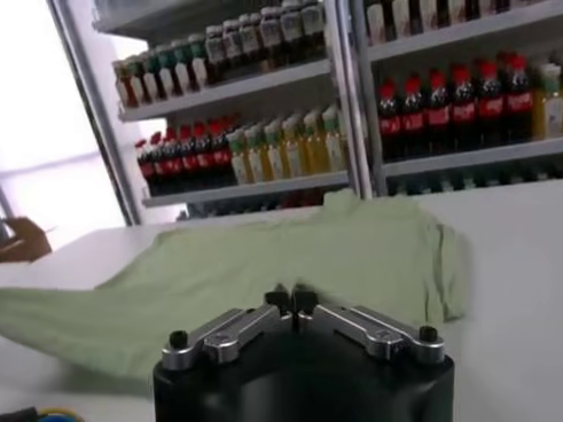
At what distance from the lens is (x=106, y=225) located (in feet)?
8.766

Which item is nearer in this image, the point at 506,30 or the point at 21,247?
the point at 506,30

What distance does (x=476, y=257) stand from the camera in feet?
1.559

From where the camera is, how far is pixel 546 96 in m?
1.032

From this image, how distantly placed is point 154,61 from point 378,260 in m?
1.259

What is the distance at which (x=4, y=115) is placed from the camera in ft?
8.436

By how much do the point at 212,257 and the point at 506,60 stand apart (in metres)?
1.051

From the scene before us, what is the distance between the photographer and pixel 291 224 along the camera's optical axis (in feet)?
2.334

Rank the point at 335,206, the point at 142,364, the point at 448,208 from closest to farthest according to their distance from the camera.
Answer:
1. the point at 142,364
2. the point at 448,208
3. the point at 335,206

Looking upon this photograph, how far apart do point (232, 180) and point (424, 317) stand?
3.712ft

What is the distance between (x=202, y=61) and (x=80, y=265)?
861 mm

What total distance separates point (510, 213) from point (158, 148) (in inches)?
50.30

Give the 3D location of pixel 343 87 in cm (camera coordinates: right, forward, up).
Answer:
(17.6, 108.3, 35.0)

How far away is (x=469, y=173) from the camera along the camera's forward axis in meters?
1.316

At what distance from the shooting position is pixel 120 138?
234.4 centimetres

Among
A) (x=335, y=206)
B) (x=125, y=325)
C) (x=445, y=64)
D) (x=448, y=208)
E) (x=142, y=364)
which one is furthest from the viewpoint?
(x=445, y=64)

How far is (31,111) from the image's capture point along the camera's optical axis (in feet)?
8.177

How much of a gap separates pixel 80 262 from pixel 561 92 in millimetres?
1286

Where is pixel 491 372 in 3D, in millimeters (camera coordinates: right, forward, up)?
(175, 312, -134)

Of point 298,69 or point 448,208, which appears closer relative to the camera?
point 448,208

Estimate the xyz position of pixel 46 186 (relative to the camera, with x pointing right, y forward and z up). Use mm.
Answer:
(-1677, 2699, 175)

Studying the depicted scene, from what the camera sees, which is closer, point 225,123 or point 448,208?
point 448,208

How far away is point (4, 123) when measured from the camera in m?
2.597
